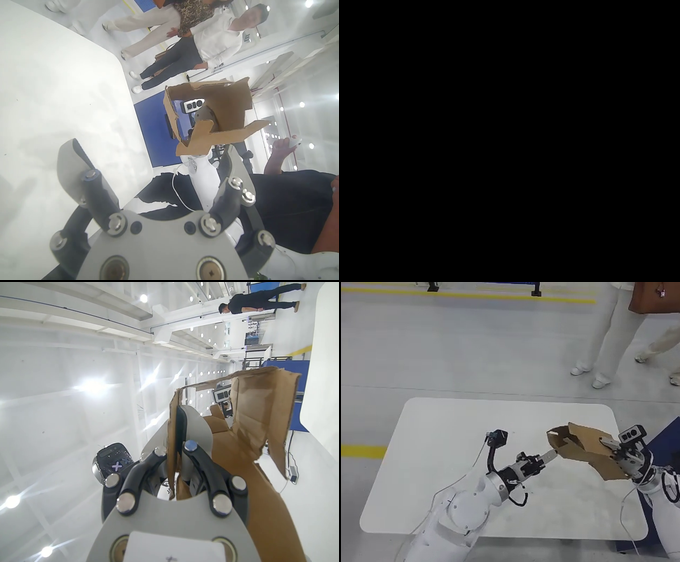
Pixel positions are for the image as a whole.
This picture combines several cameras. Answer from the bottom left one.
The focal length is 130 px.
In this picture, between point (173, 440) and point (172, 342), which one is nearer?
point (173, 440)

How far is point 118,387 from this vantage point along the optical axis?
3697 millimetres

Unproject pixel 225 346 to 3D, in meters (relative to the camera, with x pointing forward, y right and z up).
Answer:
(6.009, 2.770, 3.678)

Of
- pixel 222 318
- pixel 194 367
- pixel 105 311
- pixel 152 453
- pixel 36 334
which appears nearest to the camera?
pixel 152 453

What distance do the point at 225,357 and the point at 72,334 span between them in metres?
6.44

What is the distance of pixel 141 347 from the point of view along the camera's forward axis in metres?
4.02

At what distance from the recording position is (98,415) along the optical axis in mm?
3421

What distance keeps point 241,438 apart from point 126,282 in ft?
14.77

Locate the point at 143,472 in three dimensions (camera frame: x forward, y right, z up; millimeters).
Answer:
(77, -14, -29)

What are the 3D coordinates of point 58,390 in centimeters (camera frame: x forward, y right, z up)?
(271.2, -241.6, 68.7)

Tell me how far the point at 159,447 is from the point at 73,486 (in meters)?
4.18

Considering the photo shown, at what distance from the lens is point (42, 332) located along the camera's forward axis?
2295 mm

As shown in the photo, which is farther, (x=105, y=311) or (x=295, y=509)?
(x=105, y=311)

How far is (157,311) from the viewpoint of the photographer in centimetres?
360.6

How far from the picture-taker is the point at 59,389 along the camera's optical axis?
272.3cm

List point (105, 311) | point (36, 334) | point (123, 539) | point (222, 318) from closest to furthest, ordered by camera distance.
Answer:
point (123, 539)
point (36, 334)
point (105, 311)
point (222, 318)

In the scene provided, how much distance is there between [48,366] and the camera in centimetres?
251.0

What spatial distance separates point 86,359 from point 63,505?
3558 millimetres

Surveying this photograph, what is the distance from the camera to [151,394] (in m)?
4.58

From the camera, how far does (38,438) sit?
2596 millimetres

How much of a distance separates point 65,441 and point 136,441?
191.8 cm

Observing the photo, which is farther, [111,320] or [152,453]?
[111,320]

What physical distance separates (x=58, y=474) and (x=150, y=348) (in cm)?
439.9
